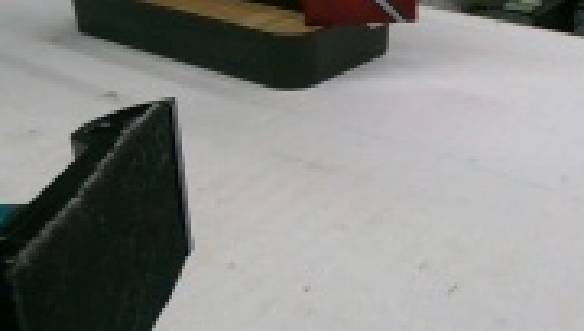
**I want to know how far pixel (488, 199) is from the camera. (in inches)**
About 10.3 in.

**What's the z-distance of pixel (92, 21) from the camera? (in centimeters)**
It's roughly 45.7 cm from the lens.

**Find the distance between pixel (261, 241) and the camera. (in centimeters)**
Its depth is about 24.6 cm.

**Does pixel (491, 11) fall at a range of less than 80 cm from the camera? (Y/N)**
N

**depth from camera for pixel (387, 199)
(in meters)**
Roughly 0.266 m.

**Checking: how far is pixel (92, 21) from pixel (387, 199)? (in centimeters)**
Around 27.0 cm, point to point.

